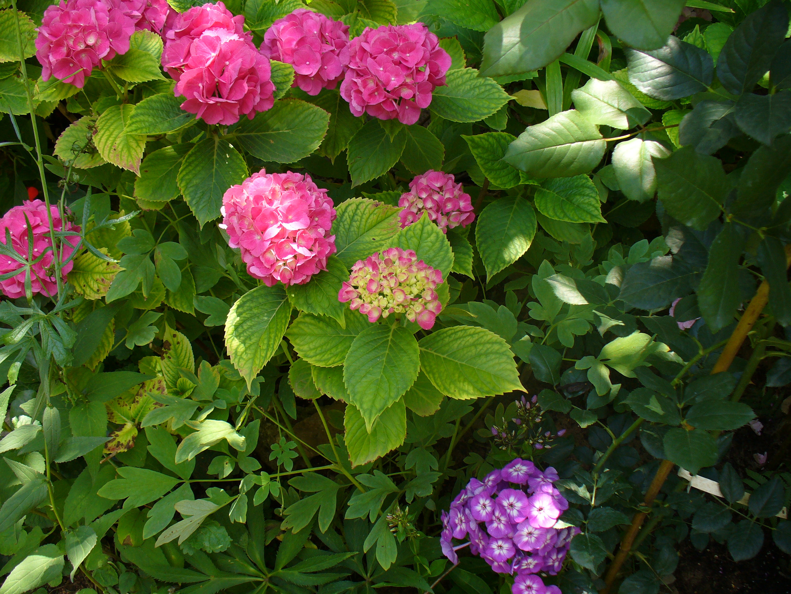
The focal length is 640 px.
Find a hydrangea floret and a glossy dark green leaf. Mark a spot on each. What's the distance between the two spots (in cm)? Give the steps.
Hydrangea floret: at (280, 225), depth ~ 78.2 cm
Glossy dark green leaf: at (671, 70), depth ~ 66.4 cm
Offset in the image plane ~ 45.2 cm
Depth offset = 78.2 - 66.4 = 11.8 cm
Distance = sqrt(offset in the image plane**2 + depth offset**2) = sqrt(45.2**2 + 11.8**2) = 46.7 cm
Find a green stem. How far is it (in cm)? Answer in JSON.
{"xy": [335, 451], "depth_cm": 96.3}
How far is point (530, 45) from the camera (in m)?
0.428
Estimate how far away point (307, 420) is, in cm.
120.5
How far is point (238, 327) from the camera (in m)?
0.839
